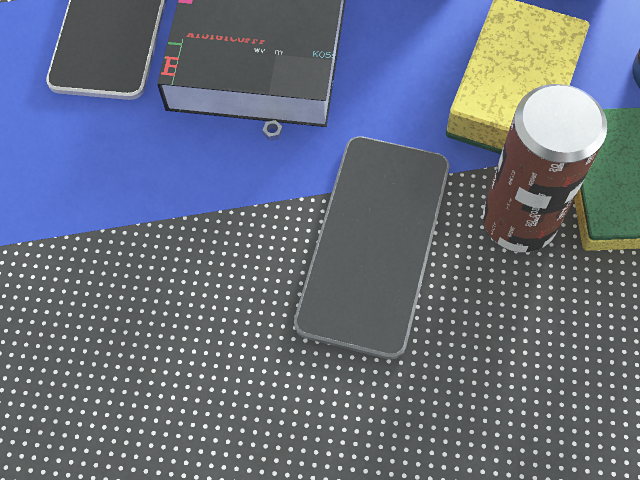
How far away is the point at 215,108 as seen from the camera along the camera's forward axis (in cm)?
66.9

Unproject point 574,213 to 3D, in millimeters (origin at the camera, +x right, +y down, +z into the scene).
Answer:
(181, -19, 635)

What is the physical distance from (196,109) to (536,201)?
0.881 ft

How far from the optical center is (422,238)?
620mm

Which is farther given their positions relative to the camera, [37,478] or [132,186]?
[132,186]

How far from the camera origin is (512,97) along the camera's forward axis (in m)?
0.635

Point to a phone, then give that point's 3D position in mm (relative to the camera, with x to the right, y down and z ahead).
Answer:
(373,248), at (37, 6, 617)

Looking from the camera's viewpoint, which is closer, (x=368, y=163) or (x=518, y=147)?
(x=518, y=147)

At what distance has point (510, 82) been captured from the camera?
640 mm

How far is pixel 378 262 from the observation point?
61.3cm

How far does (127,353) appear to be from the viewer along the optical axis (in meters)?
0.598

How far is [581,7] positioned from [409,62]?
148mm

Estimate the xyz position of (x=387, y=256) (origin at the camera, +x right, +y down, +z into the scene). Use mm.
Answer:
(46, 11, 615)

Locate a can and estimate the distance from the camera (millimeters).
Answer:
[542,165], 513 millimeters

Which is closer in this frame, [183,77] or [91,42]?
[183,77]

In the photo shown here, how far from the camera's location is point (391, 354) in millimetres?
586

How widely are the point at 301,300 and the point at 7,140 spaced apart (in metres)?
0.259

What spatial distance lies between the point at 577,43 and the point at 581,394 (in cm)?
25.5

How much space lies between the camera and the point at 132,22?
70.3cm
